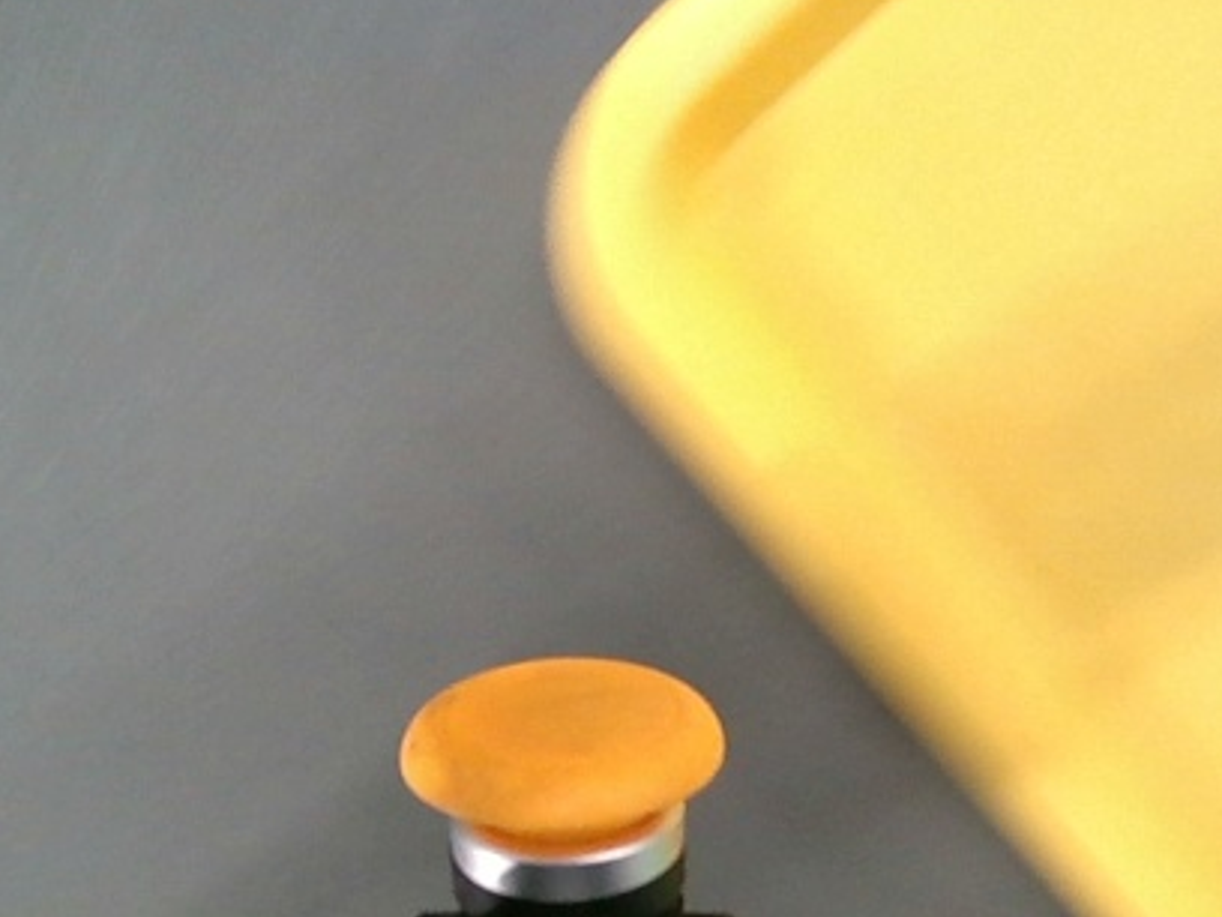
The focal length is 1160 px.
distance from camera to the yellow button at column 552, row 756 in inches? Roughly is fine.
5
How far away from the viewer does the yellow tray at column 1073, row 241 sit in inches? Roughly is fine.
9
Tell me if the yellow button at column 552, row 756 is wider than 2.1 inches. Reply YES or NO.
NO
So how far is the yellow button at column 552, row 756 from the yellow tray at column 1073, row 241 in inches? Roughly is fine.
6
